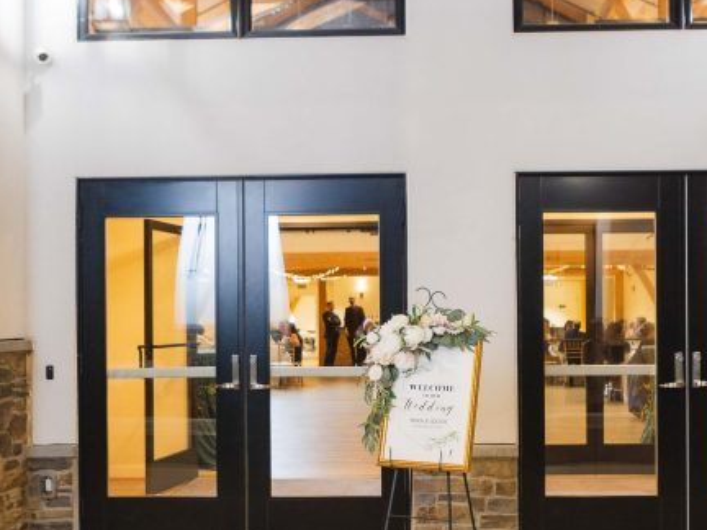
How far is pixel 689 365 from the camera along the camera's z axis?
15.5 ft

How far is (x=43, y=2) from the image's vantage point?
218 inches

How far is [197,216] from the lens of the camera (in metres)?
5.30

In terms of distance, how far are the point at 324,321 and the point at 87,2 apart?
8.72 ft

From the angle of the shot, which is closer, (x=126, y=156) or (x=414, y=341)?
(x=414, y=341)

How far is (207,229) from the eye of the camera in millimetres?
5287

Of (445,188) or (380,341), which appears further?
(445,188)

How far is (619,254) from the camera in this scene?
484 centimetres

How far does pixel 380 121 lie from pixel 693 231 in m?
2.15

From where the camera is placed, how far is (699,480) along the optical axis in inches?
184

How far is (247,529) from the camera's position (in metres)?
5.09

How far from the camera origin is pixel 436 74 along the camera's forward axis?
16.6 feet

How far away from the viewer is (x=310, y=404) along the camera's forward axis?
5.10 metres

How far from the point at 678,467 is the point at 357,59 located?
11.1ft

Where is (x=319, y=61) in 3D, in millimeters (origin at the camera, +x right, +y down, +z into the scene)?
(-203, -1329, 5198)

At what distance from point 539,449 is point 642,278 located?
1293 millimetres

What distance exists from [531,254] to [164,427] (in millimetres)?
2672

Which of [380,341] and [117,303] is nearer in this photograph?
[380,341]

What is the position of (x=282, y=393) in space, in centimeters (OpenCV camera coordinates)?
(-46, 85, 513)

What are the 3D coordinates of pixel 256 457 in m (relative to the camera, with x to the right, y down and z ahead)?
(-0.63, 1.26, 5.11)

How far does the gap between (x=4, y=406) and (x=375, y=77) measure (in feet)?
10.3
